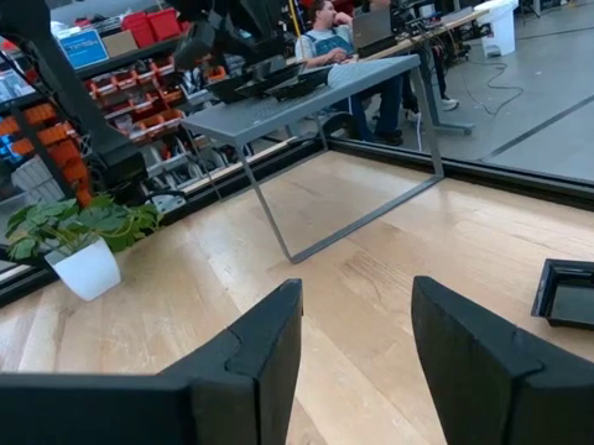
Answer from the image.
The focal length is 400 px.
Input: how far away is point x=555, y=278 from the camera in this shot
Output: Roughly 0.28 meters
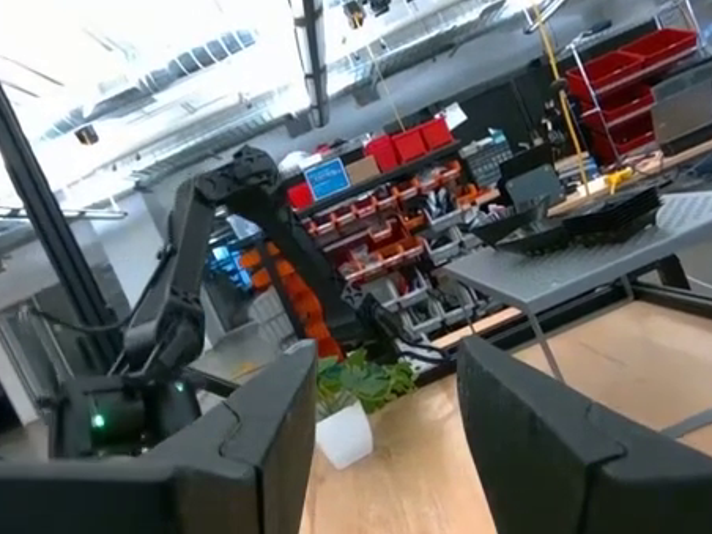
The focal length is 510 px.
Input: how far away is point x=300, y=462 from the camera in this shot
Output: Roughly 0.08 meters
